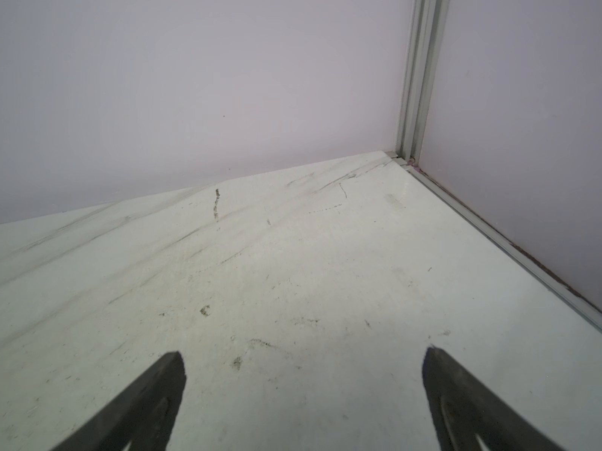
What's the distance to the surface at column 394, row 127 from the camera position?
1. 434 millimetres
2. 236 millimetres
1
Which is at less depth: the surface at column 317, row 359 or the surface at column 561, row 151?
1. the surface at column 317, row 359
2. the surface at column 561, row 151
1
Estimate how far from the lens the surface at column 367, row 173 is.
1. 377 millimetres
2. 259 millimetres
1
